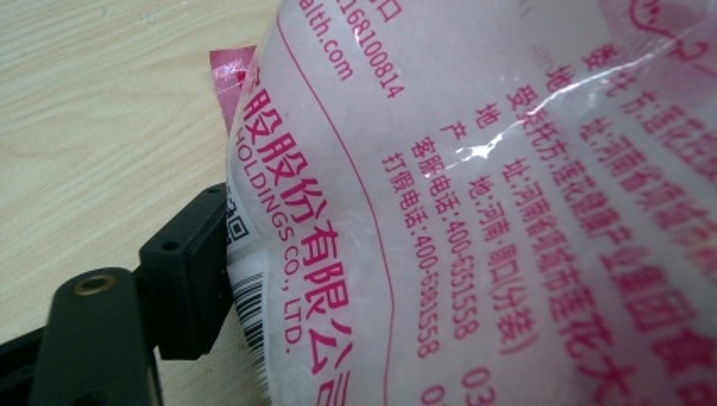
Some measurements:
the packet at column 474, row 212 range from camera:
6 centimeters
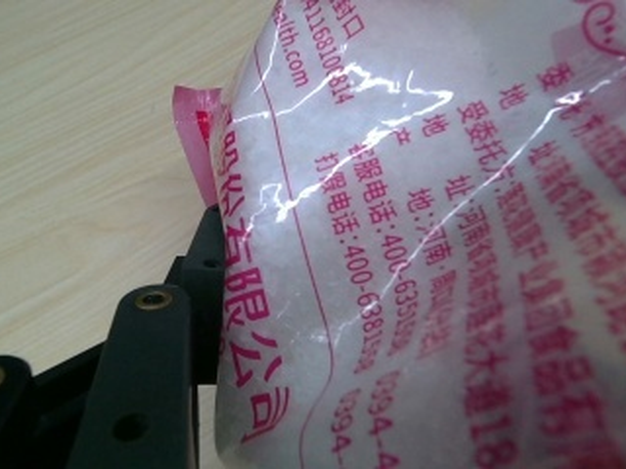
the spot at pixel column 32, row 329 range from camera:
16 centimeters
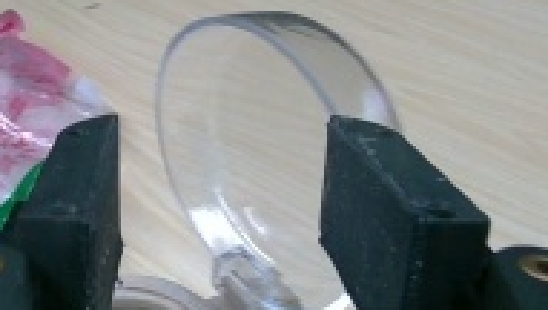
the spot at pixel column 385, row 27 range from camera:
48 centimeters
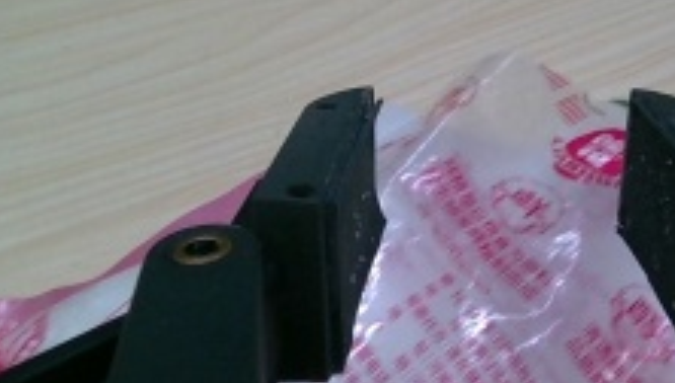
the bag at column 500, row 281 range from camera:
16 centimeters
